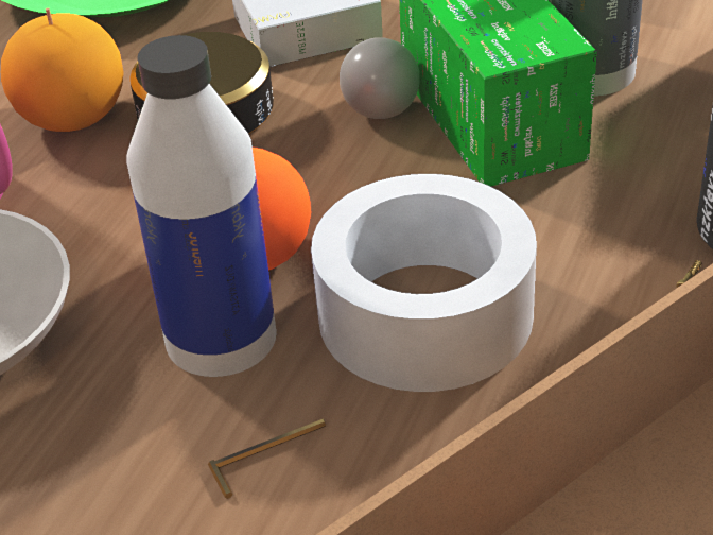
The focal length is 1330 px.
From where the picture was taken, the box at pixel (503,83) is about 70.9 centimetres away.
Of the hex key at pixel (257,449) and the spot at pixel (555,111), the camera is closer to the hex key at pixel (257,449).
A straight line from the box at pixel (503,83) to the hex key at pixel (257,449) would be 24.1 centimetres long.
